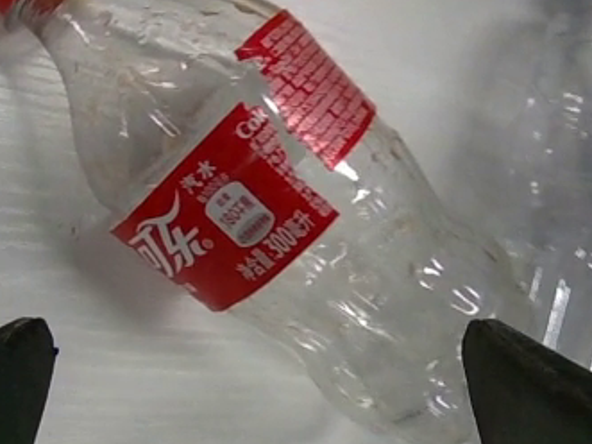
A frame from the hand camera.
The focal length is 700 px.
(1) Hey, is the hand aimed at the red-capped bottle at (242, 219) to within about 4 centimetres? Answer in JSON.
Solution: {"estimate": true}
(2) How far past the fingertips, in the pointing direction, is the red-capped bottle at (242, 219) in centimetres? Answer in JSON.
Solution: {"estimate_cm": 1.2}
